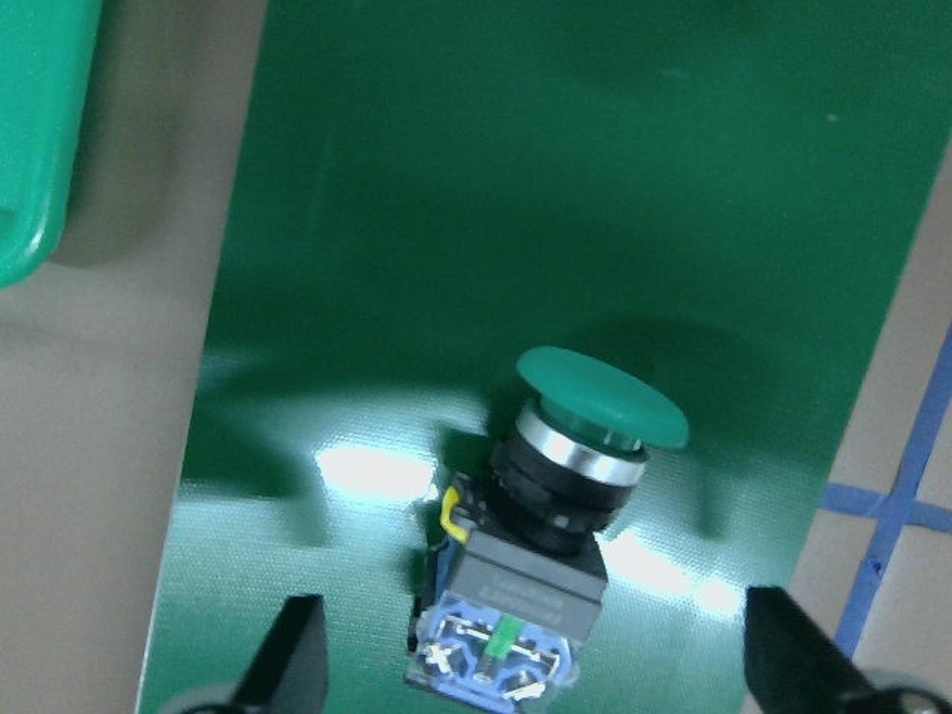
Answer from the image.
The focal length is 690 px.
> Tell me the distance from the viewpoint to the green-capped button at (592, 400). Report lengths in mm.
I'd estimate 134 millimetres.
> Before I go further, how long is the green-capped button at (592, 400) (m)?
That's around 0.037 metres.
